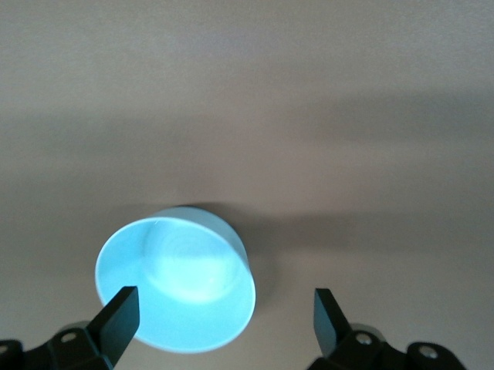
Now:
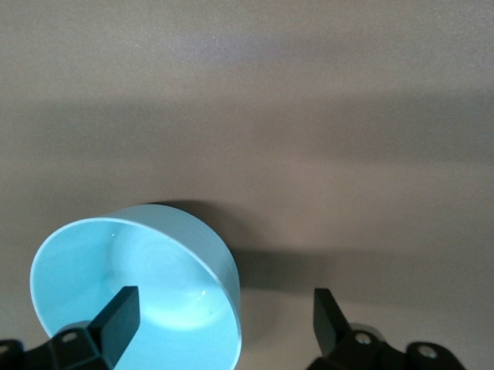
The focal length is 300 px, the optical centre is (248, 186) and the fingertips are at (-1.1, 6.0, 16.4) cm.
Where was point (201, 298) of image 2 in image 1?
[217, 276]
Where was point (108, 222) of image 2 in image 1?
[143, 222]
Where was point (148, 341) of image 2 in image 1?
[177, 312]
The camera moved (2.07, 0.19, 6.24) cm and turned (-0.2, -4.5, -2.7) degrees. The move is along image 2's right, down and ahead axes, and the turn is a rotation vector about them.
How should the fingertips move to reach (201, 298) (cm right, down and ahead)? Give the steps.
Same point in image 1: (217, 276)
Lens distortion: small
Corrected for the turn = (217, 276) rotated by (0.2, 4.5, 2.7) degrees = (237, 273)
Parallax in x = 237 - 201 = 36 px
Pixels from centre = 237 - 248 = -11 px
Depth = (focal length * move right - pixels from centre * move ahead) / parallax = (300 * 2.07 - (-11) * 6.24) / 36 = (621 - (-68.64)) / 36 = 689.64 / 36 = 19.2 cm
Right of the camera ≈ -3.1 cm
Down from the camera ≈ 7.3 cm
From the fingertips = (right, down, depth) - fingertips = (-3.1, 7.3, 19.2) - (-1.1, 6.0, 16.4) = (-2.0, 1.3, 2.8) cm
Between the fingers? no
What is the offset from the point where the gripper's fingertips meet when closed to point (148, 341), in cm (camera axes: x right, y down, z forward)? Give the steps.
Same point in image 1: (177, 312)
Lens distortion: small
Corrected for the turn = (177, 312) rotated by (0.2, 4.5, 2.7) degrees = (196, 306)
Parallax in x = 196 - 148 = 48 px
Pixels from centre = 196 - 248 = -52 px
Depth = (focal length * move right - pixels from centre * move ahead) / parallax = (300 * 2.07 - (-52) * 6.24) / 48 = (621 - (-324.48)) / 48 = 945.48 / 48 = 19.7 cm
Right of the camera ≈ -6.7 cm
Down from the camera ≈ 10.3 cm
From the fingertips = (right, down, depth) - fingertips = (-6.7, 10.3, 19.7) - (-1.1, 6.0, 16.4) = (-5.6, 4.3, 3.3) cm
Between the fingers? no
